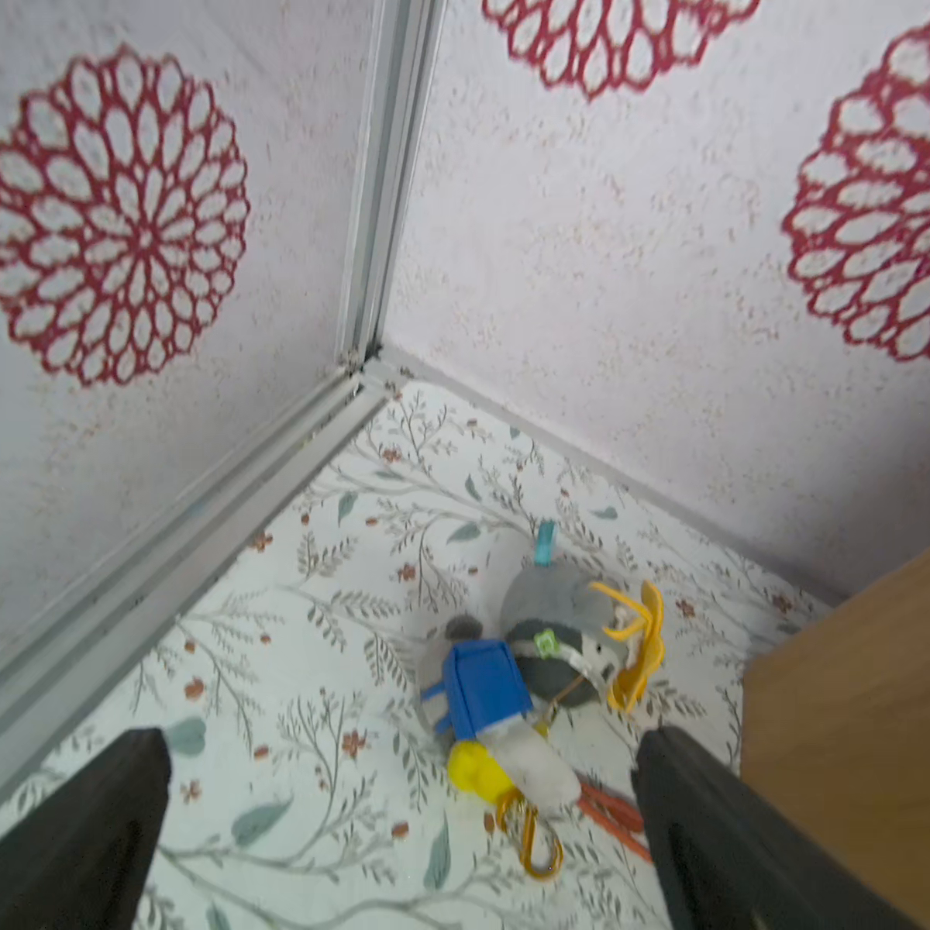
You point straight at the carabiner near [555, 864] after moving 2.9 inches to the right and 8.4 inches down.
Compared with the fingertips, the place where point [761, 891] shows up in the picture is lower.
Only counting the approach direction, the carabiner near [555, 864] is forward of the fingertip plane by 3.6 inches.
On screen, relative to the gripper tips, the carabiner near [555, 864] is lower.
